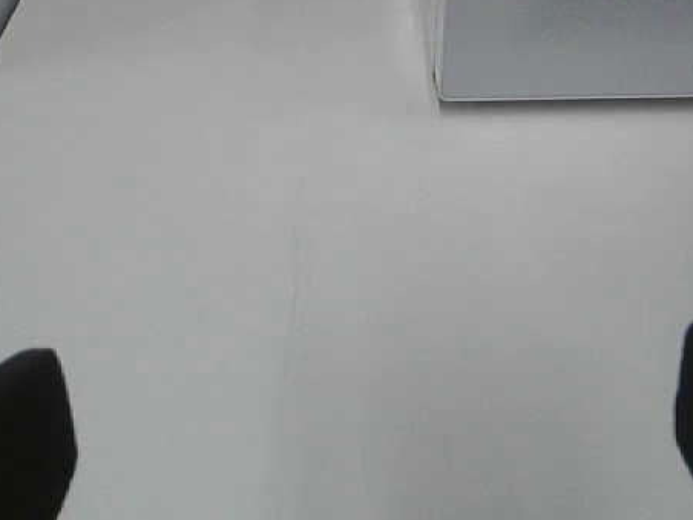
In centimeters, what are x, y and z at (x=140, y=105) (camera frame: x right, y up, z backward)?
(-15.6, 11.7, -57.5)

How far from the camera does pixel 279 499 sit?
37.8 cm

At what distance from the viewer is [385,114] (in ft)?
1.818

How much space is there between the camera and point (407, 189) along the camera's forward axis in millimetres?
505

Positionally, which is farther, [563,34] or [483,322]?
[563,34]

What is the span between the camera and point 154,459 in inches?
15.56

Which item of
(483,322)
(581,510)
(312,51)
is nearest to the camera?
(581,510)

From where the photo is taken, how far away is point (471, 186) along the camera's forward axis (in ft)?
1.652

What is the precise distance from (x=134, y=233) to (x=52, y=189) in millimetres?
76

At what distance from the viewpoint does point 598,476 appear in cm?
37.6

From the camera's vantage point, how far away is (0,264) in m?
0.482

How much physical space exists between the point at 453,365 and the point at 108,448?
7.24 inches

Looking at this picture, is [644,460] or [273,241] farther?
[273,241]

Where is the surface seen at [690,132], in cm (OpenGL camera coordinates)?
(24.3, 9.0, -52.2)

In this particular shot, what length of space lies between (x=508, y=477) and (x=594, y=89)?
28.8 centimetres

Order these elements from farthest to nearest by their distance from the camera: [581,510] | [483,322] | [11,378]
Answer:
1. [483,322]
2. [581,510]
3. [11,378]

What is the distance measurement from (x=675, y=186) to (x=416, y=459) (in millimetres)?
257

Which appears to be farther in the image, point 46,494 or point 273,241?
point 273,241

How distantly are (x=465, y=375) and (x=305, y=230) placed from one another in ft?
0.462

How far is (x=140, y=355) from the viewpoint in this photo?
43.4 centimetres

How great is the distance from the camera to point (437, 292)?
45.1cm

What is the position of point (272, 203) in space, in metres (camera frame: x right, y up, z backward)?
(-0.049, 0.038, -0.503)

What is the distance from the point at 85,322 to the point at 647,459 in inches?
12.38
